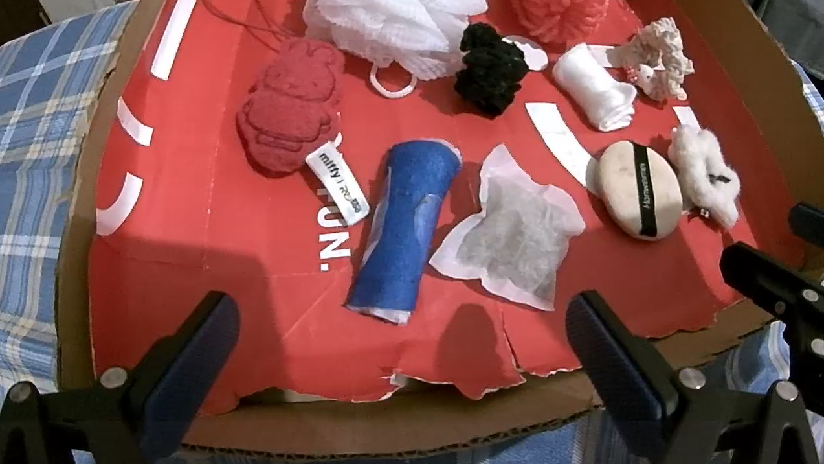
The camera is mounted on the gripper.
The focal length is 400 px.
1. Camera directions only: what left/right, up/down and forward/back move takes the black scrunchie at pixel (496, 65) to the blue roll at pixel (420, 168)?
Left: 1.4 inches; down: 1.8 inches; back: 0.4 inches
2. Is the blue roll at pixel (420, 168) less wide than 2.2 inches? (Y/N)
Y
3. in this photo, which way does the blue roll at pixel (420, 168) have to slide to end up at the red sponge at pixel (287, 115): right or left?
Left
